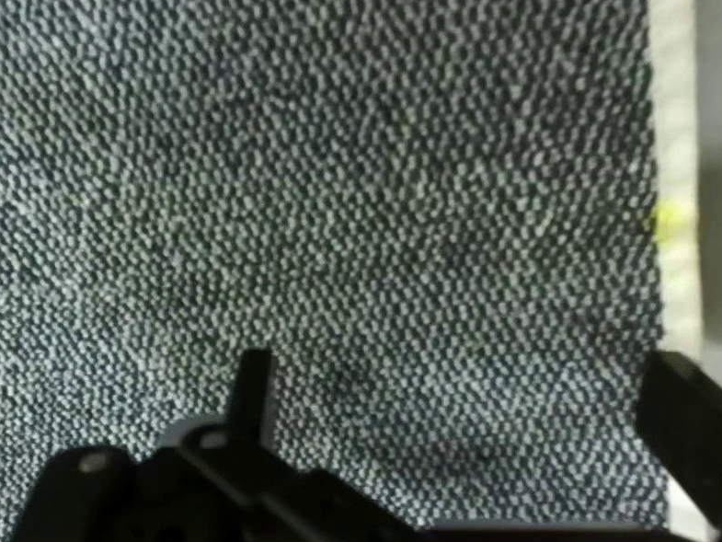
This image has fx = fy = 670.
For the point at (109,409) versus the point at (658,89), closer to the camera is the point at (658,89).
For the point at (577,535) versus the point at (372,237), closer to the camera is the point at (577,535).
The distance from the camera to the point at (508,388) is 7 inches.
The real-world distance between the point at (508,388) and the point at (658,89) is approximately 3 inches.
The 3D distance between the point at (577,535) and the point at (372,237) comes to 3 inches.
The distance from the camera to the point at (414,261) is 6 inches.
